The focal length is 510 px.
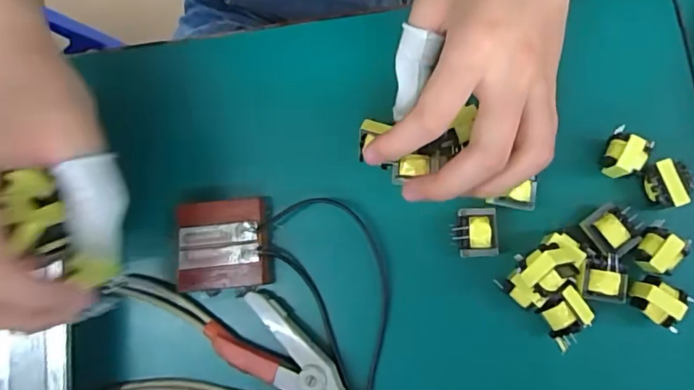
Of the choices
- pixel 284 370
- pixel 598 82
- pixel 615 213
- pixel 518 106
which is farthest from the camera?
pixel 598 82

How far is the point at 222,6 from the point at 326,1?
0.102 metres

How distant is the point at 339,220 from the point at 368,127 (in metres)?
0.056

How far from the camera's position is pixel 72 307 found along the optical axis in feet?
0.795

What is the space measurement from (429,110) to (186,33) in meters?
0.320

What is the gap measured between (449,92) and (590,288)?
123mm

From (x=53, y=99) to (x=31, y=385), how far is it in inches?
6.53

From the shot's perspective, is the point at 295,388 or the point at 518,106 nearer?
the point at 518,106

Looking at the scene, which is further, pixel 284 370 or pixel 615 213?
pixel 284 370

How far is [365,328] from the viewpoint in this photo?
0.932 feet

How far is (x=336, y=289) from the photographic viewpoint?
0.957 feet

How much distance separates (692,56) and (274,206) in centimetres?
25.3

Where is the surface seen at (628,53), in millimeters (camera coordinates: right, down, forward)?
(174, -87, 293)

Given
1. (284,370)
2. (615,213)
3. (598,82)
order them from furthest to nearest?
1. (598,82)
2. (284,370)
3. (615,213)

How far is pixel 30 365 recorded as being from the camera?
1.020ft

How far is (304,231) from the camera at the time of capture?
29.7cm

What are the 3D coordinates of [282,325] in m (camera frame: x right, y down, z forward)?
(-0.033, 0.069, 0.283)

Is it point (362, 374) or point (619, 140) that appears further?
point (362, 374)

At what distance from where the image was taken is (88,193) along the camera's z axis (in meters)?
0.242

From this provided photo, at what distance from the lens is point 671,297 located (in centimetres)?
23.4

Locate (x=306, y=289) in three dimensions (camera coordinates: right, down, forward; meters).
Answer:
(-0.021, 0.052, 0.294)

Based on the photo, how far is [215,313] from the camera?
302mm

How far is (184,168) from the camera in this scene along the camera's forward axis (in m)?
0.315
